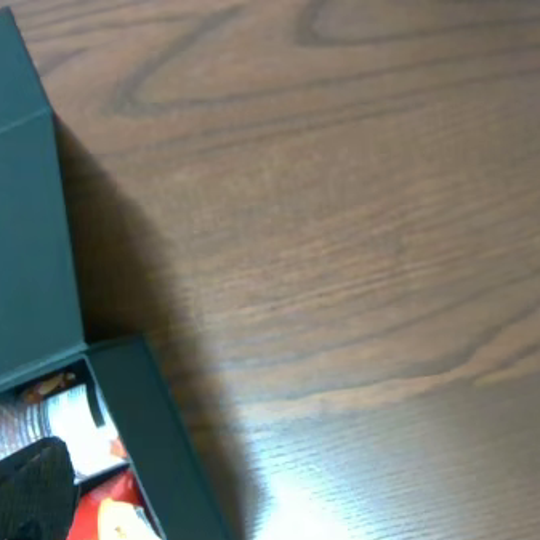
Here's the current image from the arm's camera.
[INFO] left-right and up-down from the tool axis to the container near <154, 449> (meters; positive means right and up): [-0.097, -0.143]
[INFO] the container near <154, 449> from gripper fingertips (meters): 0.239
